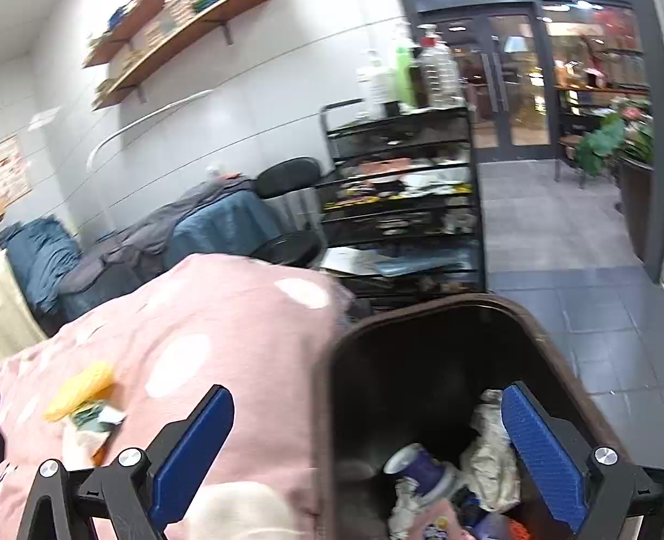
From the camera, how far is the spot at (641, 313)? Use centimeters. 89.7cm
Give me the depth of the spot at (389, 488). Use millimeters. 383mm
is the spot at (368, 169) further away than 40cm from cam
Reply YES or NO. YES
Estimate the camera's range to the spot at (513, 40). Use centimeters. 285.3cm
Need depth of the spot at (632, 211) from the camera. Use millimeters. 1246mm
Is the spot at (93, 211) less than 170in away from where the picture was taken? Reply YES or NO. YES
